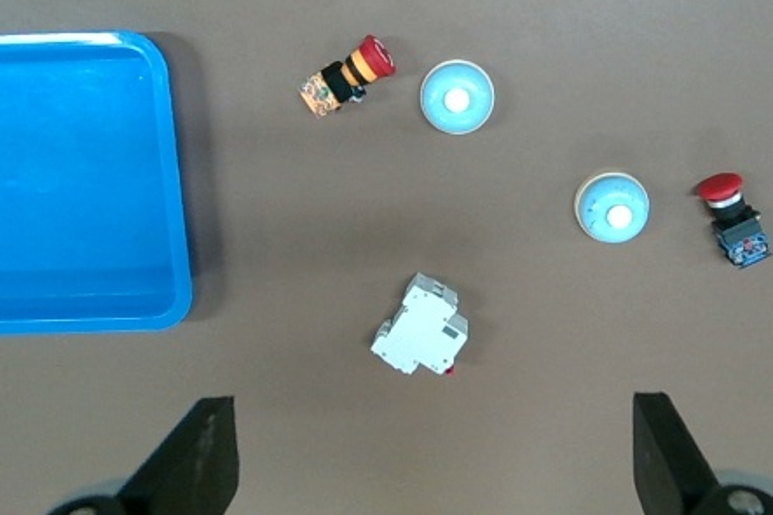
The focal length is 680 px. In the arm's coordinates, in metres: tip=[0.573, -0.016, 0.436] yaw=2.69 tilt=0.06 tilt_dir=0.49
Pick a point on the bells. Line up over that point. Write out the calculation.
Bells: pixel (458, 96)
Going straight down, the gripper lands at: (477, 149)
Gap right in the image ≈ -0.014 m
Gap up in the image ≈ 0.050 m
Image right, in the arm's axes = (cos(yaw), sin(yaw)) = (cos(2.69), sin(2.69)) = (-0.900, 0.436)
Image up, in the arm's axes = (-sin(yaw), cos(yaw)) = (-0.436, -0.900)
Move = gap right × image right + gap up × image up = -0.014 × (-0.900, 0.436) + 0.050 × (-0.436, -0.900) = (-0.009, -0.051) m
Target = tip + move = (0.573, -0.016) + (-0.009, -0.051) = (0.564, -0.067) m
Length of the move = √((-0.009)² + (-0.051)²) = 0.052 m
Lined up already (within 0.02 m)? 0.052 ≥ 0.02, so no
